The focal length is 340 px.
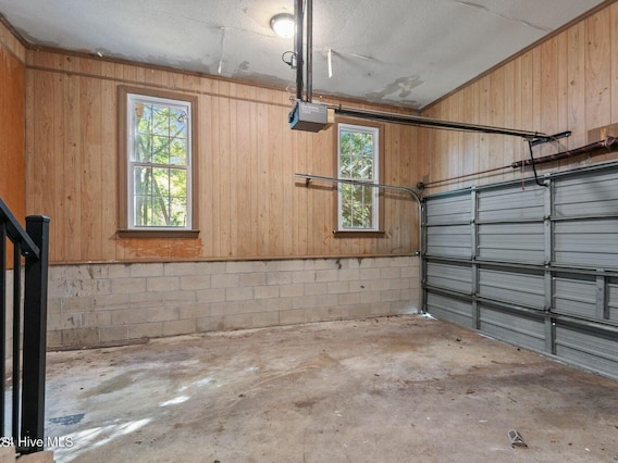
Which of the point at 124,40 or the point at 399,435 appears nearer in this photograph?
the point at 399,435

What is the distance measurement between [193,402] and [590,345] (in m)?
3.63

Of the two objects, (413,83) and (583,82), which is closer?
(583,82)

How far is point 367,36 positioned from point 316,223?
8.19 feet

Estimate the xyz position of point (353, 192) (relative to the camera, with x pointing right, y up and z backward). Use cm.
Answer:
(71, 61, -528)

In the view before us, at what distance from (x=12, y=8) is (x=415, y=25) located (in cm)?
393

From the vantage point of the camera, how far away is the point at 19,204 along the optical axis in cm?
377

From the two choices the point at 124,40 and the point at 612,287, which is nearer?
the point at 612,287

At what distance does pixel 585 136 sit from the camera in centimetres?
321

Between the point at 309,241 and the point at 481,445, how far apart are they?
336 centimetres

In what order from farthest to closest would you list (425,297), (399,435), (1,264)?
(425,297) > (399,435) > (1,264)

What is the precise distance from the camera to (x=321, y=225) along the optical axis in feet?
16.6

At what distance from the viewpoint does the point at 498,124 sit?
4.19 m

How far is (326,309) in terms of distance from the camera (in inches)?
197

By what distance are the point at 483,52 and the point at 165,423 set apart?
485 cm

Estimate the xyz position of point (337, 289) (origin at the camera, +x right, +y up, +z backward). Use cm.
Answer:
(44, -88, -505)

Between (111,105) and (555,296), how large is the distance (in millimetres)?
5519

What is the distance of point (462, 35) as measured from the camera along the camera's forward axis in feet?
11.7

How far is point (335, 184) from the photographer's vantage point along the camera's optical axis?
5.13 m

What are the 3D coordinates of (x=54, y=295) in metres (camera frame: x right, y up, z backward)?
(-2.90, -0.73, -3.96)

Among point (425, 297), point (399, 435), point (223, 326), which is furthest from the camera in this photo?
point (425, 297)

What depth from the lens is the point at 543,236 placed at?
3540mm

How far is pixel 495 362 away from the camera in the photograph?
10.9ft
